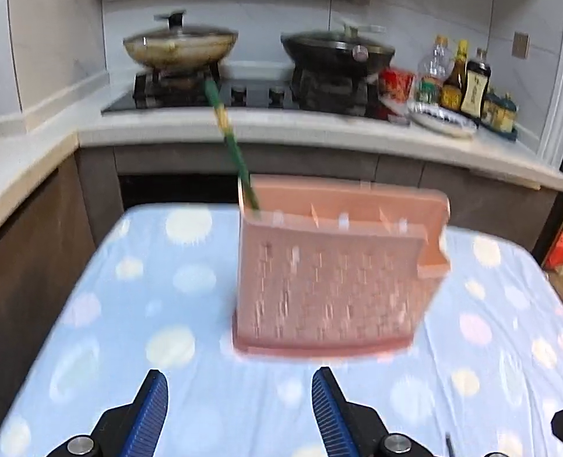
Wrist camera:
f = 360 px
From where this photo was taken, how far away is the surface at (11, 149) in inches? Number only. 23.1
Pick the nearer of the surface at (288, 75) and the surface at (95, 91). surface at (95, 91)
I want to know how far the surface at (410, 280) is from the camera. Measure in inches. Number only. 11.0
Range to the surface at (107, 188) in inches? Number only. 30.5
Give the 3D distance separating the surface at (410, 280) and the surface at (247, 34). Measure in inches. Number only. 44.4
distance from the surface at (38, 231) to the surface at (288, 75) in inches? Number only. 38.0
So how far away from us is the surface at (38, 231) in this picture in inches? Number only. 22.0
Find the distance between the surface at (247, 34) and the camera. Measure in inches. Number only. 44.2
